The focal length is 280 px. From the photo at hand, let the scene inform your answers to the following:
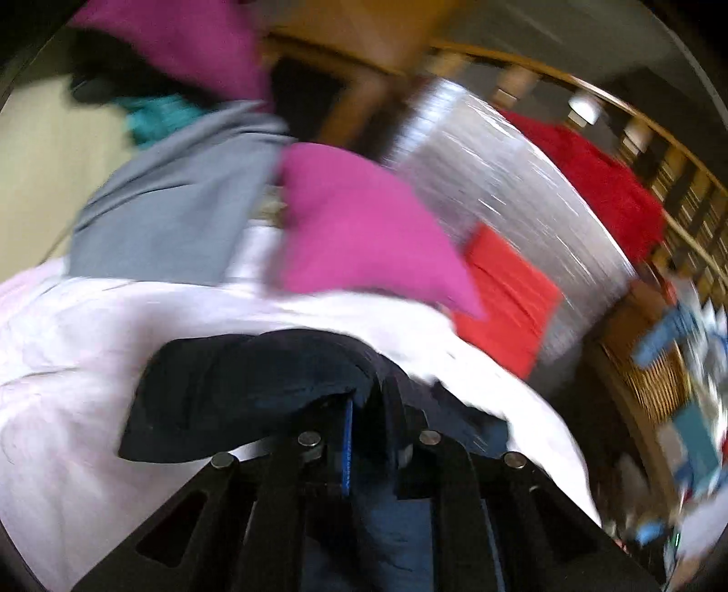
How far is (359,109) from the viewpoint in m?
0.518

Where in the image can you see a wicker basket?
(651, 378)

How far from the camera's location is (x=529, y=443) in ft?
1.220

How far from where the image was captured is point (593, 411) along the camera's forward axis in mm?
848

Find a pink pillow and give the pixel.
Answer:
[364,228]

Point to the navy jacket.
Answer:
[237, 392]

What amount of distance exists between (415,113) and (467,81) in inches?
7.67

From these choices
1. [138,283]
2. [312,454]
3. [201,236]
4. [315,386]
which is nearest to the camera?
[312,454]

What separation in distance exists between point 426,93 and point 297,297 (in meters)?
0.676

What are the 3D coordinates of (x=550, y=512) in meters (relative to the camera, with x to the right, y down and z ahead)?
(0.046, 0.049, 0.043)

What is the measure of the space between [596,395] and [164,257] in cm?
145.1

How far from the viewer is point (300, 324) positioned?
317 mm

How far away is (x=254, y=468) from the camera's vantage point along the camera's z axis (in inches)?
2.62

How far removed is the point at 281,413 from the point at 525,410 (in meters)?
0.521

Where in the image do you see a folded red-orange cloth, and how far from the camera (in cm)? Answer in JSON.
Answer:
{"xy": [505, 292], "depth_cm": 64.9}

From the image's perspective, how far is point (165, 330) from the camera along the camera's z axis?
0.649ft

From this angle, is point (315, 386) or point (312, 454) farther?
point (315, 386)

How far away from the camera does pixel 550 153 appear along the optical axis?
573 millimetres

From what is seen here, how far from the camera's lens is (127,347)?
163 mm

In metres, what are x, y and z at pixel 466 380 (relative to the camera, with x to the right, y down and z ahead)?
(0.159, 0.108, 0.403)

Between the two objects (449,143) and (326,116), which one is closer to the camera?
(326,116)

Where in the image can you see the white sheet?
(68, 364)

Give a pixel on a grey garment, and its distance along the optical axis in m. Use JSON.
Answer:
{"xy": [173, 205], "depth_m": 0.232}
